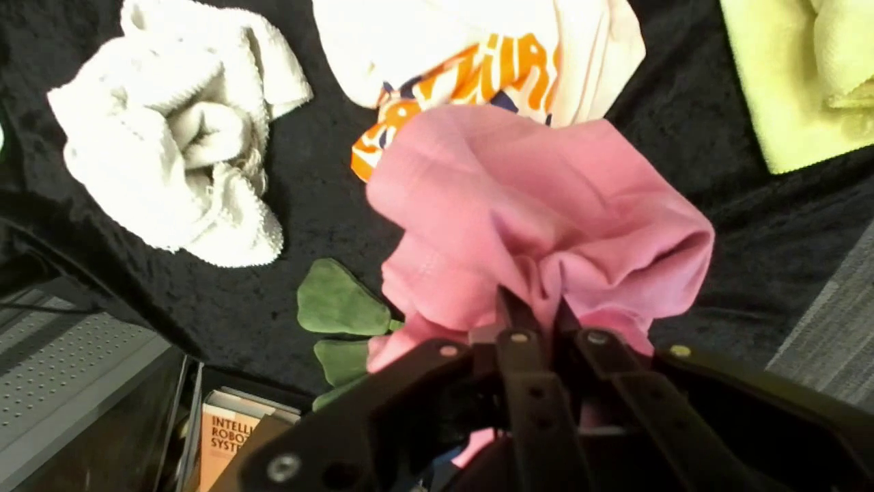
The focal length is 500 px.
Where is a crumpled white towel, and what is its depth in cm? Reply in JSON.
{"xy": [123, 157], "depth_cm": 31.1}
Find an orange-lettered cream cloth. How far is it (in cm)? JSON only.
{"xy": [594, 55], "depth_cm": 31.0}
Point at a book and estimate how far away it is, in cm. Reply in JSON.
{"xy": [221, 436], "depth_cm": 96.9}
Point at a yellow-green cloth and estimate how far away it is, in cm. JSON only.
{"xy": [786, 88], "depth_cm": 31.8}
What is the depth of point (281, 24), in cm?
35.8
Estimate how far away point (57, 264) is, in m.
0.43
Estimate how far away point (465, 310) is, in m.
0.16
